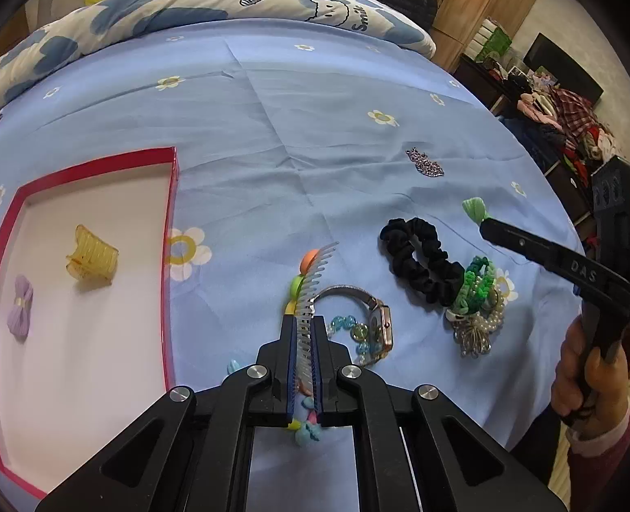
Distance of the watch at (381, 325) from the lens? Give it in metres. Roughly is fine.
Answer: It's about 0.16m away.
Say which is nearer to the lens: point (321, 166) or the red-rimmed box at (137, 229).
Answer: Pretty sure it's the red-rimmed box at (137, 229).
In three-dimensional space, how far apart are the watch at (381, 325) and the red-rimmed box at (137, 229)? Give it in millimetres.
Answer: It comes to 196mm.
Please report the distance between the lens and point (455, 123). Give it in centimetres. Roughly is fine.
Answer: Roughly 43cm from the viewpoint.
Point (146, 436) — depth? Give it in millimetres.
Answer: Depth: 46mm.
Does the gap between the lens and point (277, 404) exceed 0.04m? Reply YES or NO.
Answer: YES
